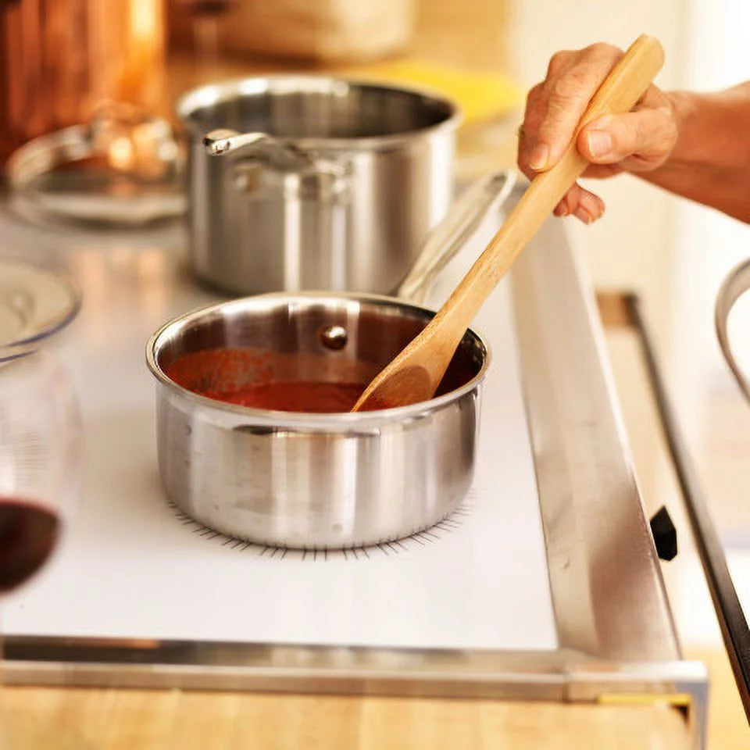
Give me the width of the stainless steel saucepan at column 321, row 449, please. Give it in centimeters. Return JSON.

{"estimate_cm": 17.4}

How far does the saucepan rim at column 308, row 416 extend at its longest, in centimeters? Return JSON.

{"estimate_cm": 16.9}

